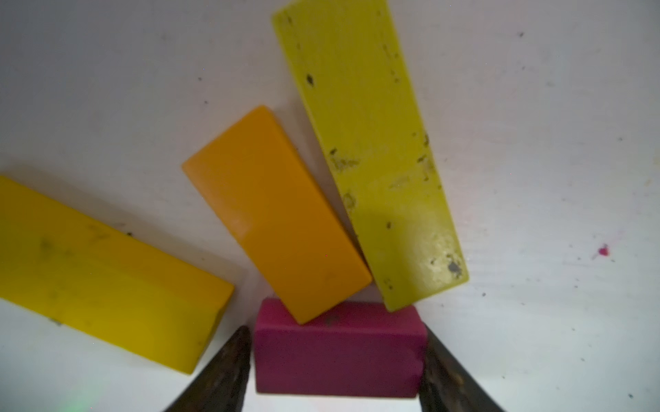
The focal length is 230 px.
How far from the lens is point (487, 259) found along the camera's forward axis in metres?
0.088

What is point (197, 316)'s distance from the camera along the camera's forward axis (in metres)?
0.077

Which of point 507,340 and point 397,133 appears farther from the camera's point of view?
point 507,340

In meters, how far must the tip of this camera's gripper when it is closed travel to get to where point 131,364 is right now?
0.087

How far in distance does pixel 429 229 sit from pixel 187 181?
0.271 ft

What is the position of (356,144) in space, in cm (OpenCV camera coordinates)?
(0.8, -1.6, 6.7)

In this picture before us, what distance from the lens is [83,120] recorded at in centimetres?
7.5

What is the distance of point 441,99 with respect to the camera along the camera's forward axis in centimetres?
7.4

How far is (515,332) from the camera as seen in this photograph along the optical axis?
9.6cm

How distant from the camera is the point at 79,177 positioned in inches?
3.14

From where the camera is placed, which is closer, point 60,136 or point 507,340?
point 60,136

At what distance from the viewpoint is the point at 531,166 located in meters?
0.079

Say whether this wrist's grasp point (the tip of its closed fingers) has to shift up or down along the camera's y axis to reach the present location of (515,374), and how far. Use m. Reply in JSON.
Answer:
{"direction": "down", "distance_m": 0.021}

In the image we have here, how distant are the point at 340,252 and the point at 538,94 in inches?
3.09

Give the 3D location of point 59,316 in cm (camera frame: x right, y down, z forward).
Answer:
(-8.9, 3.5, 7.6)

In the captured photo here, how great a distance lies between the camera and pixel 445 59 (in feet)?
0.234

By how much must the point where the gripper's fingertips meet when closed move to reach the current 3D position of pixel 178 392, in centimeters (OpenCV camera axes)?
(-6.7, 2.9, 0.8)

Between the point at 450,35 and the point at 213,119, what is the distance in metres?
0.078

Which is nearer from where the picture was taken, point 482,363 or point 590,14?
point 590,14

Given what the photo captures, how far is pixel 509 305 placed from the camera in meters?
0.093

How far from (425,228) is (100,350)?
0.456ft

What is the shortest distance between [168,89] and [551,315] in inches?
6.39

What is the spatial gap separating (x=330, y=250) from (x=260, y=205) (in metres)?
0.025

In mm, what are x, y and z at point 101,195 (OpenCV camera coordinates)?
(-80, -2, 82)

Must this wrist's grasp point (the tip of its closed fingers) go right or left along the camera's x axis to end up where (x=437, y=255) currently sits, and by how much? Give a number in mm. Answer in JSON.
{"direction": "right", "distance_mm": 35}
